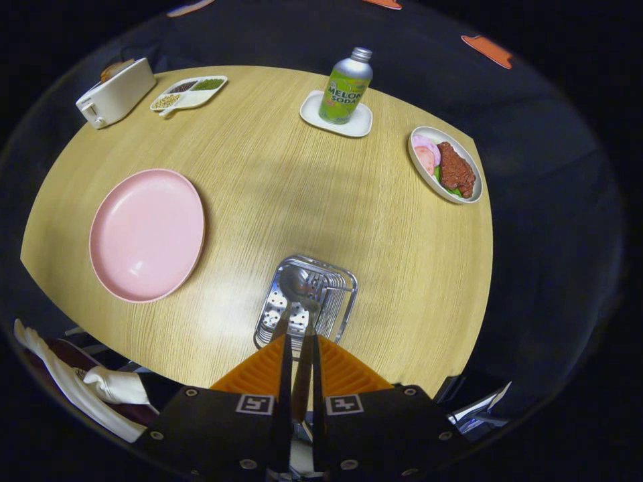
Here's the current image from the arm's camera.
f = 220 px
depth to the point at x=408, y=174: 0.371 m.
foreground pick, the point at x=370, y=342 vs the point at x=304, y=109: The point at x=370, y=342.
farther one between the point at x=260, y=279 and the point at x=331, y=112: The point at x=331, y=112.
